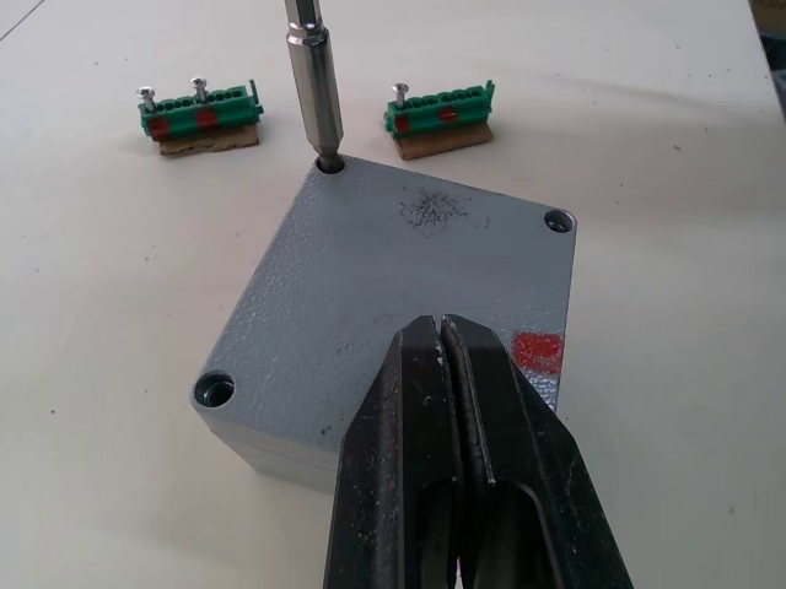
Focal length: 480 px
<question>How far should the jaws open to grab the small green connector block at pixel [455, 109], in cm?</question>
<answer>roughly 1.5 cm</answer>
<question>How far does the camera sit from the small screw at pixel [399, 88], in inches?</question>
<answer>roughly 7.8 in</answer>
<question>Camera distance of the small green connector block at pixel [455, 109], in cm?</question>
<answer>roughly 20.9 cm</answer>
